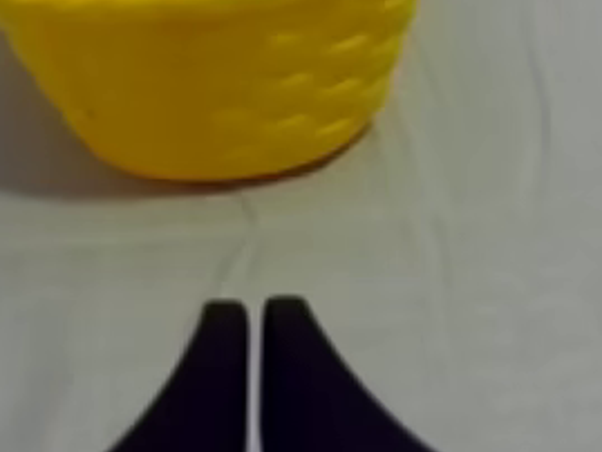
is the camera less than 9.3 in away from the yellow basket at pixel x=229, y=59
nope
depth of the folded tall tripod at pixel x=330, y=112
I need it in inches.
This photo doesn't show any folded tall tripod.
